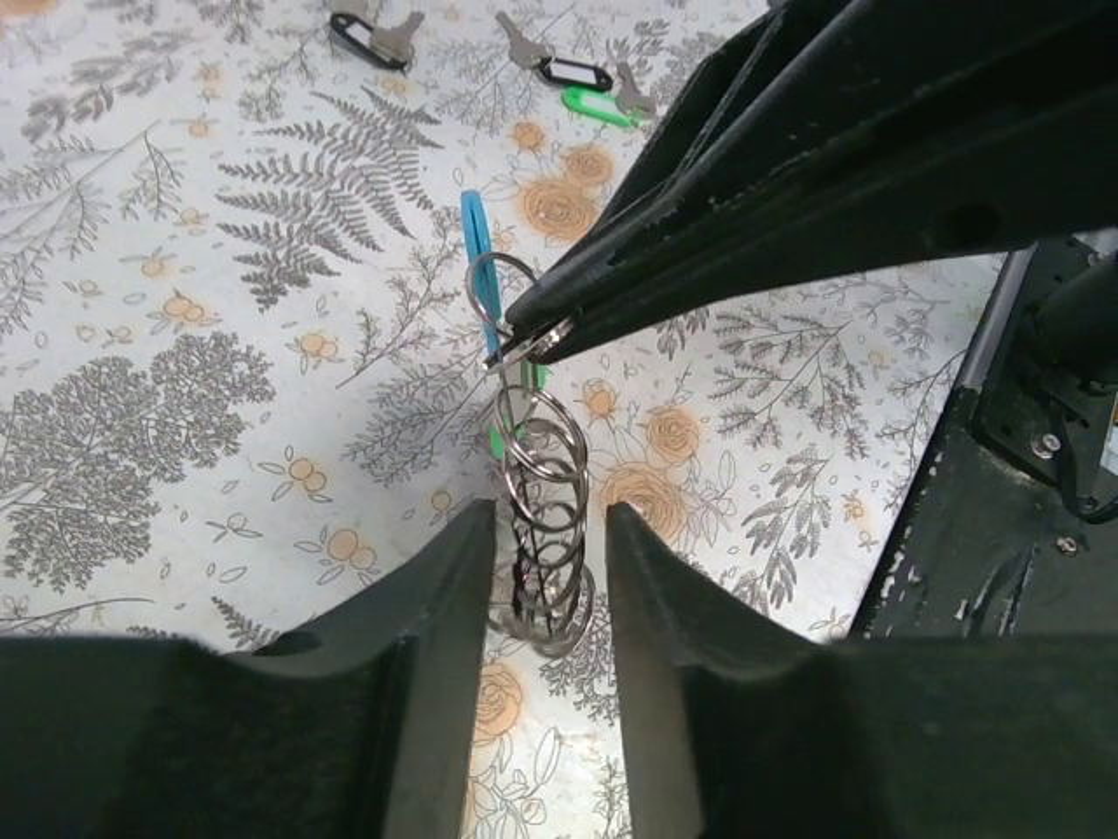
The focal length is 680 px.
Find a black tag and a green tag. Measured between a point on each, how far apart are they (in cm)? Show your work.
Black tag: pixel (568, 74), depth: about 41.4 cm
Green tag: pixel (600, 105), depth: about 41.2 cm
Gap across the image: about 2.8 cm
Depth gap = 41.4 - 41.2 = 0.2 cm
Straight-line distance = sqrt(gap across the image^2 + depth gap^2) = sqrt(2.8^2 + 0.2^2) = 2.8 cm
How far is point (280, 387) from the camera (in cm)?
28.9
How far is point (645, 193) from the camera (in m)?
0.143
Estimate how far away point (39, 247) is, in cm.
29.2
